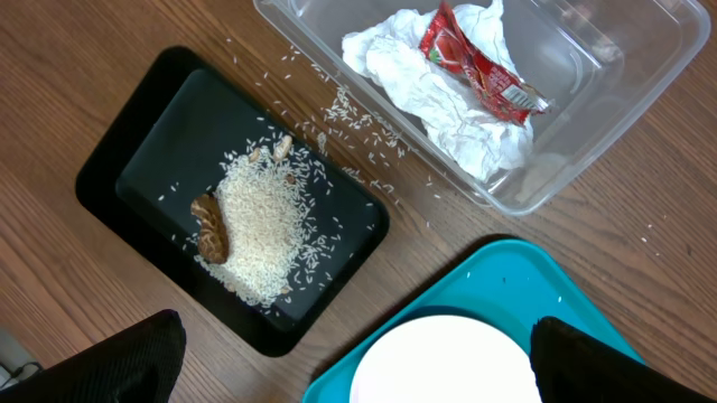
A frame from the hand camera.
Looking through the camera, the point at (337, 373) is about 37.5 centimetres away.
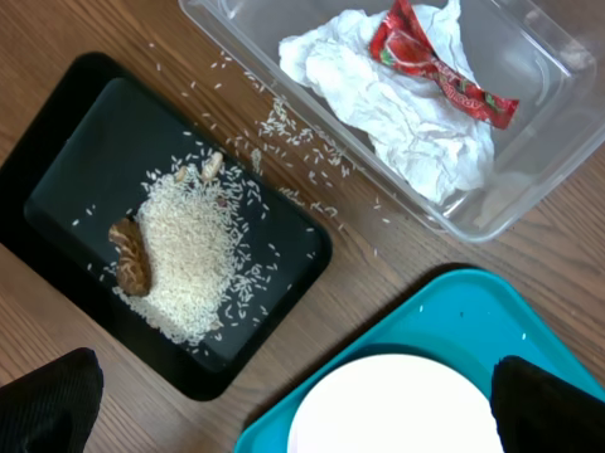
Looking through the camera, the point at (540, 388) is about 7.8 centimetres away.
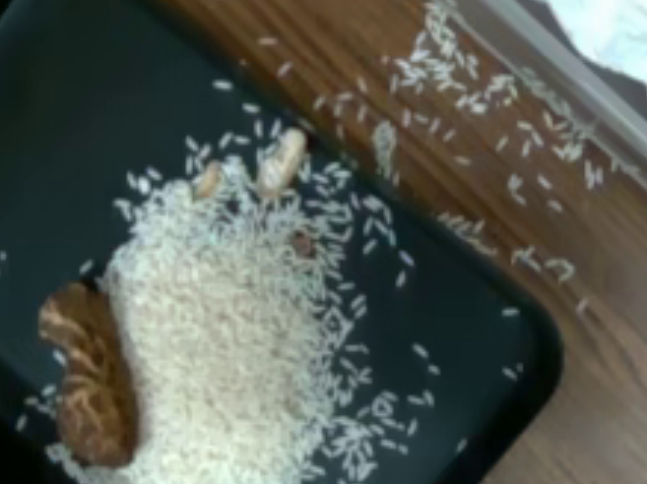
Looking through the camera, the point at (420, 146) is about 36.8 centimetres away.
